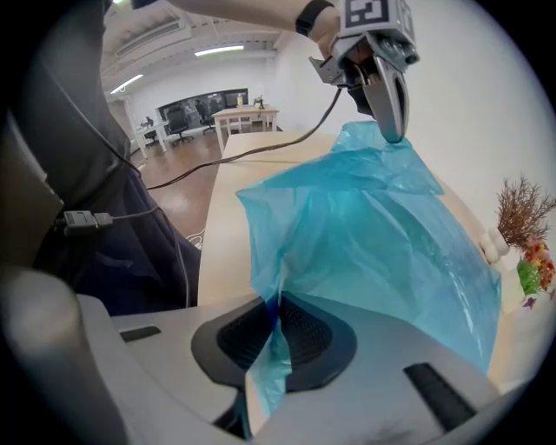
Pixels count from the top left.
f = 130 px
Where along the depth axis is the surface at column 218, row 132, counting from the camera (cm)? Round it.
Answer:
approximately 138 cm
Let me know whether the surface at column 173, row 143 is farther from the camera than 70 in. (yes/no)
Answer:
yes
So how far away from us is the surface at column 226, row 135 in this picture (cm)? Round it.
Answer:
approximately 281 cm
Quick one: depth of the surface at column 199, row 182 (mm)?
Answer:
approximately 1647 mm
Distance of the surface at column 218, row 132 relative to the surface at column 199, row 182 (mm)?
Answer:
approximately 738 mm
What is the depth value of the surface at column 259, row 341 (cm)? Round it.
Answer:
approximately 8 cm
